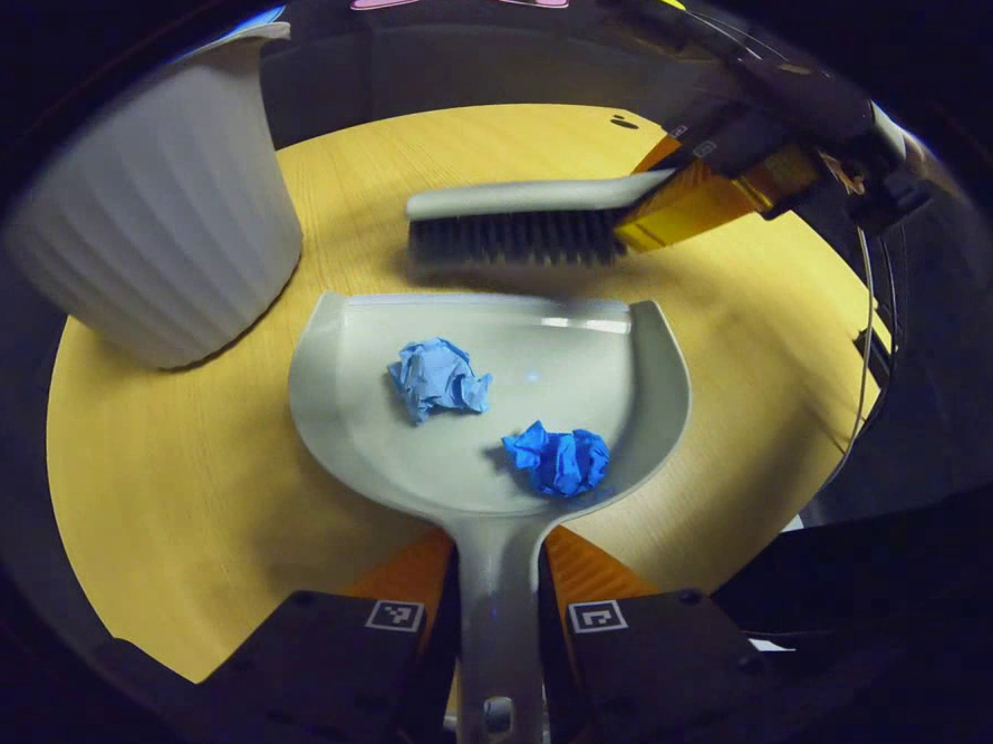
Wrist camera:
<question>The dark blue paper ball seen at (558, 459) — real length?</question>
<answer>4 centimetres</answer>
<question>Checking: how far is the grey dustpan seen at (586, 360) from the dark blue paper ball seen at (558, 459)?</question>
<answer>6 centimetres</answer>
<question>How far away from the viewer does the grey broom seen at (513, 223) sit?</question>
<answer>15 centimetres</answer>
